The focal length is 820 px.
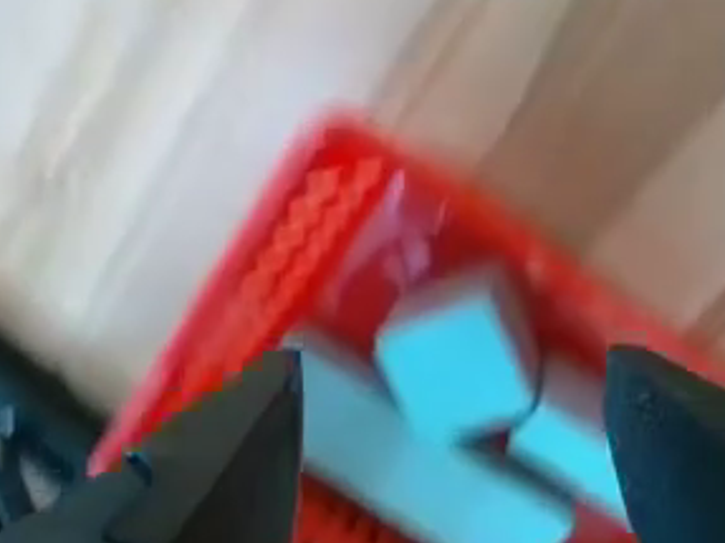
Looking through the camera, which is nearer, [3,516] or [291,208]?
[291,208]

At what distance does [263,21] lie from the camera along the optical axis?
208 millimetres

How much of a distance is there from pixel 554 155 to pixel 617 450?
0.371 feet

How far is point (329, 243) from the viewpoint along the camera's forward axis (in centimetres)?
20.5

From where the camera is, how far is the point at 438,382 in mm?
188

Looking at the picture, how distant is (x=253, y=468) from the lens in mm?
79

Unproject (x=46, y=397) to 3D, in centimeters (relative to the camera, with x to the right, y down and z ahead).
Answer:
(-9.5, 3.8, 25.1)

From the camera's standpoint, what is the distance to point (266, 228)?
0.538 ft

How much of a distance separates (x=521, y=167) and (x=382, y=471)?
0.09 m

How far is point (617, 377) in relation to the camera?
0.10m

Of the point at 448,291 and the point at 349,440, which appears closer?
the point at 448,291

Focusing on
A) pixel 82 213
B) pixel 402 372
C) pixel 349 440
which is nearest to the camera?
pixel 402 372

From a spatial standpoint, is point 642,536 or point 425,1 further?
point 425,1

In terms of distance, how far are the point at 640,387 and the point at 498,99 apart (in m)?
0.12

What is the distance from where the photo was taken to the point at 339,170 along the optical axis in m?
0.17

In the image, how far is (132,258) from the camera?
0.24m

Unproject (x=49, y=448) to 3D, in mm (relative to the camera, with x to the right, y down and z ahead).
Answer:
(-93, 52, 247)

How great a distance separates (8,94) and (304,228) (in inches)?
4.27

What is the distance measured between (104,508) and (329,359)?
0.482ft

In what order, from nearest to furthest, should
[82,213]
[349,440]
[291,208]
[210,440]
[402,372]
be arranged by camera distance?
1. [210,440]
2. [291,208]
3. [402,372]
4. [349,440]
5. [82,213]

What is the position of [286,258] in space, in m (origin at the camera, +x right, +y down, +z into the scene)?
(-0.017, -0.003, 0.188)

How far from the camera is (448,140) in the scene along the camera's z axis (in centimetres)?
20.6

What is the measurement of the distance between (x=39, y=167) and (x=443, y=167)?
4.64 inches
